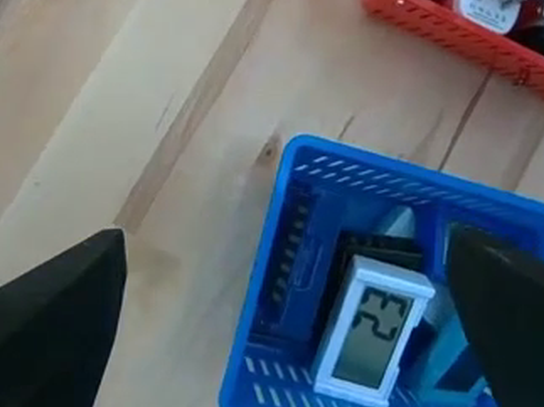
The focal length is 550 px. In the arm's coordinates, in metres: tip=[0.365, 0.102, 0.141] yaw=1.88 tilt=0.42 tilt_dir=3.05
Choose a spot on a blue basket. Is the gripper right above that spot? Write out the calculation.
Blue basket: at (290, 251)
Spot straight below the gripper: (207, 207)
Gap right in the picture ≈ 0.030 m
Gap up in the picture ≈ -0.016 m
Picture right, in the arm's axes = (cos(yaw), sin(yaw)) = (cos(1.88), sin(1.88)) = (-0.304, 0.953)
Picture up, in the arm's axes = (-sin(yaw), cos(yaw)) = (-0.953, -0.304)
Move = gap right · picture right + gap up · picture up = 0.030 · (-0.304, 0.953) + (-0.016) · (-0.953, -0.304) = (0.006, 0.033) m
New position = tip + move = (0.365, 0.102) + (0.006, 0.033) = (0.371, 0.135) m
Length of the move = √(0.006² + 0.033²) = 0.034 m
Lined up (within 0.02 m)? 0.034 ≥ 0.02, so no
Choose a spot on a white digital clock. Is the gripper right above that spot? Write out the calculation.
White digital clock: at (374, 335)
Spot straight below the gripper: (207, 207)
Gap right in the picture ≈ 0.070 m
Gap up in the picture ≈ -0.054 m
Picture right, in the arm's axes = (cos(yaw), sin(yaw)) = (cos(1.88), sin(1.88)) = (-0.304, 0.953)
Picture up, in the arm's axes = (-sin(yaw), cos(yaw)) = (-0.953, -0.304)
Move = gap right · picture right + gap up · picture up = 0.070 · (-0.304, 0.953) + (-0.054) · (-0.953, -0.304) = (0.030, 0.083) m
New position = tip + move = (0.365, 0.102) + (0.030, 0.083) = (0.395, 0.185) m
Length of the move = √(0.030² + 0.083²) = 0.088 m
Lined up (within 0.02 m)? 0.088 ≥ 0.02, so no
